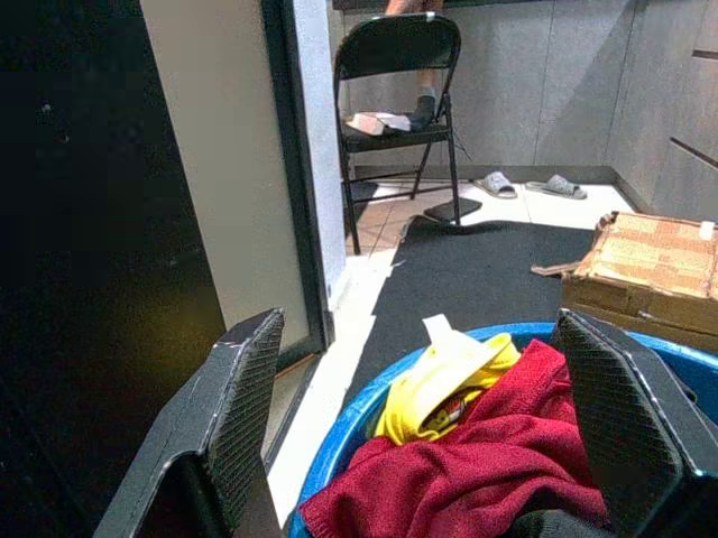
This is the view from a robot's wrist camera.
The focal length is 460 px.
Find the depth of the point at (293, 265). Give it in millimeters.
Around 990mm.
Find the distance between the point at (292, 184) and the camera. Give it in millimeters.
It's 929mm away.
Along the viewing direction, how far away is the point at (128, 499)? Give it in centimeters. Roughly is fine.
Close to 6cm.
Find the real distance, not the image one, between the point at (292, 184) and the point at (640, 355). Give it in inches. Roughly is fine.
About 35in.
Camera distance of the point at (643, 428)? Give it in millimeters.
Roughly 75mm.
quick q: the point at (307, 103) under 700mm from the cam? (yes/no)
no
